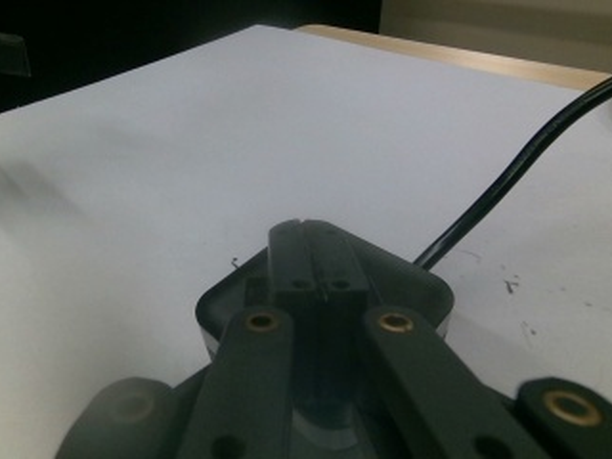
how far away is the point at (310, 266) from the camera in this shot ~95 millimeters.
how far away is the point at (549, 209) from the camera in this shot ~235 millimeters.
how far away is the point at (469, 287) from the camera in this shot ~196 millimeters.
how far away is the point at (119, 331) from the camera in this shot ~186 millimeters.
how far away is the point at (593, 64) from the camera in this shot ~1180 millimeters.
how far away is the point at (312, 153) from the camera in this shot ~297 millimeters.
